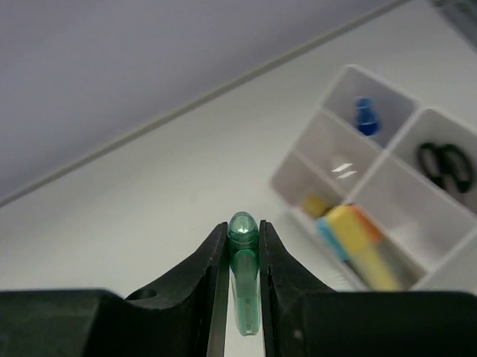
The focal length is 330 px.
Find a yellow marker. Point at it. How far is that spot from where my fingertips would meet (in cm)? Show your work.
Where the fingertips would meet: pixel (245, 231), depth ~ 14.9 cm
Yellow marker: pixel (348, 228), depth ~ 29.0 cm
Forward = object depth - fingertip depth = 29.0 - 14.9 = 14.1 cm
Right of the fingertips ~ 8.5 cm
Down from the fingertips ~ 1.6 cm
Straight-line distance = sqrt(forward**2 + right**2 + down**2) = sqrt(14.1**2 + 8.5**2 + 1.6**2) = 16.5 cm
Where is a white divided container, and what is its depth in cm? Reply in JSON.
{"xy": [430, 224], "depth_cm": 30.4}
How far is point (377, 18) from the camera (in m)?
0.542
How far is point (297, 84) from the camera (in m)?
0.545
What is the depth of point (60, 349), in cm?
3.1
